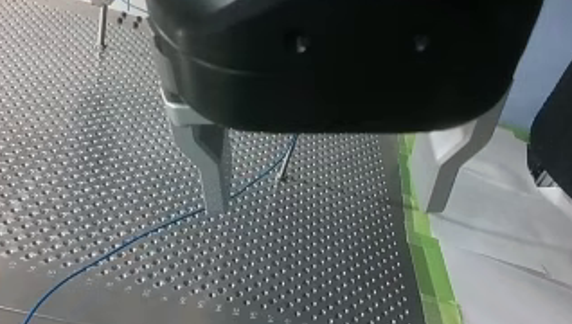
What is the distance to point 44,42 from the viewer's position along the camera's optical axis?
92.5 cm

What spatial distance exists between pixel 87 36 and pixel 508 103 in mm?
939

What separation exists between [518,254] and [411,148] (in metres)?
0.260

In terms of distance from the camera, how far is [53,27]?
3.193 feet

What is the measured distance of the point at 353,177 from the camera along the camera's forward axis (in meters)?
0.872

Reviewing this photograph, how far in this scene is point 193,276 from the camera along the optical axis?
2.040ft

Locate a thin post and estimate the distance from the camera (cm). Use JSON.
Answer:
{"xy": [286, 159], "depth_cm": 79.9}

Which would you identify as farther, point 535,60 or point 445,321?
point 535,60

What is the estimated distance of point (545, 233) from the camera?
0.923m

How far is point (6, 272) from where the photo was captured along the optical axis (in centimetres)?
55.7

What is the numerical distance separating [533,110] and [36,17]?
3.539 feet

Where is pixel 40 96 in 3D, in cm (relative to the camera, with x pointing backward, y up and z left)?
(-80.8, 9.6, 36.1)

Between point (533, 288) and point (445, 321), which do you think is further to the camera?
point (533, 288)

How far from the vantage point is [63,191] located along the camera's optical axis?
67.0cm

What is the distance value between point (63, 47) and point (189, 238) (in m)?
0.467

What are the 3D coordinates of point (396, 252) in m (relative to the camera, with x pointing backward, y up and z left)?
(-0.755, -0.126, -0.153)

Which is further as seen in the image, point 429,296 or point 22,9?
point 22,9

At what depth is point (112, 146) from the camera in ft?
2.501
